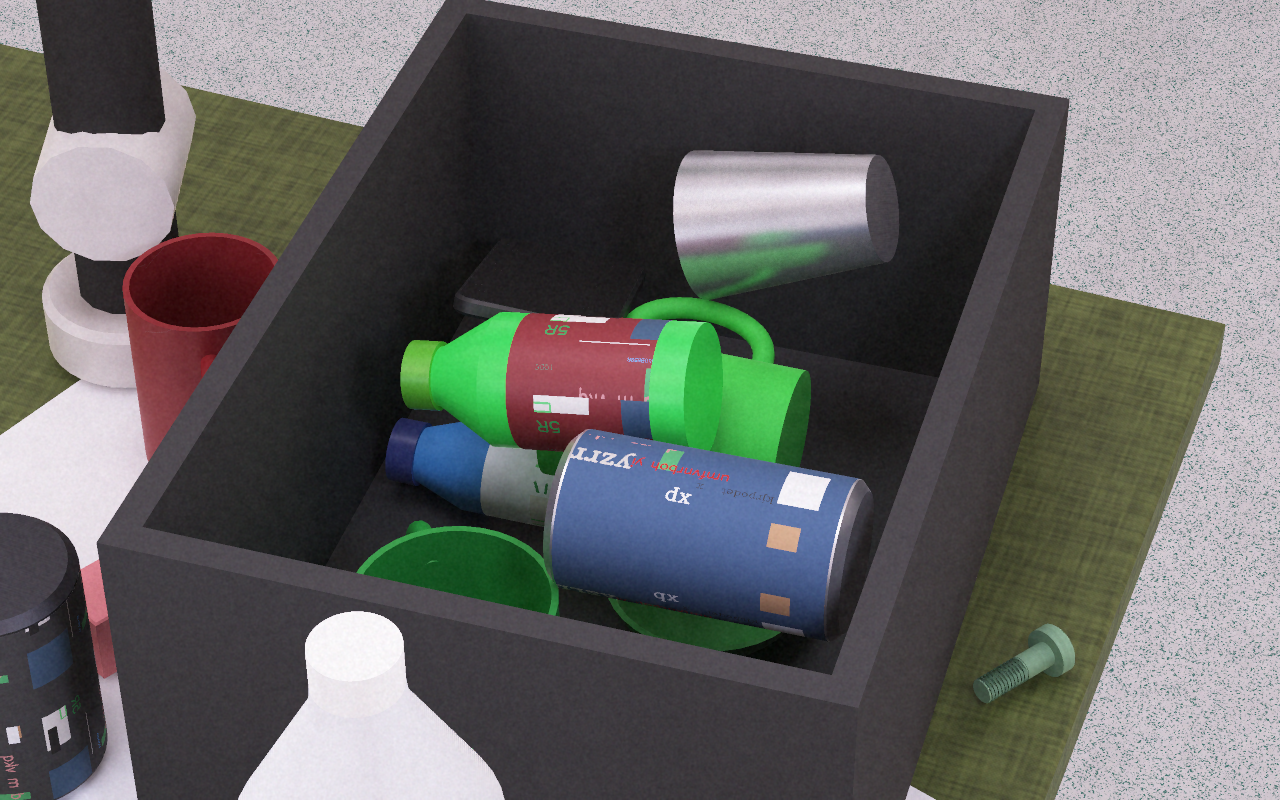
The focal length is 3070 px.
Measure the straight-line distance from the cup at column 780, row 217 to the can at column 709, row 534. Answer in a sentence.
From the cup at column 780, row 217 to the can at column 709, row 534 it is 0.21 metres.
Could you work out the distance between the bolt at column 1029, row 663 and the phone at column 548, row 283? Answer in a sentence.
As the crow flies, the bolt at column 1029, row 663 to the phone at column 548, row 283 is 0.28 metres.
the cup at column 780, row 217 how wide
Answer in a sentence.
Width-wise, the cup at column 780, row 217 comes in at 0.06 metres.
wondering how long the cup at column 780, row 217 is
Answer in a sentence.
In real life, the cup at column 780, row 217 is about 0.10 metres long.
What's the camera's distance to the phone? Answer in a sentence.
The phone sits 1.40 metres from the camera.
